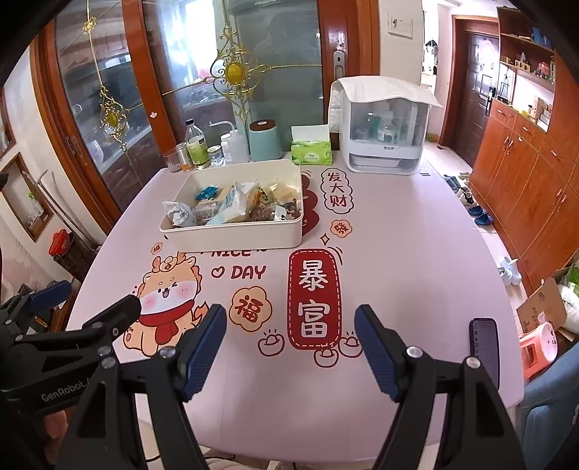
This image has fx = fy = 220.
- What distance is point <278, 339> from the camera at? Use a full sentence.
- Point <278, 339> appears at a camera distance of 34.8 cm.
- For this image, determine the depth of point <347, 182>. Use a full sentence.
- The z-distance from the camera to point <347, 182> is 61.1 cm.
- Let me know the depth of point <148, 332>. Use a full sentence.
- Point <148, 332> has a depth from the camera of 36.0 cm.
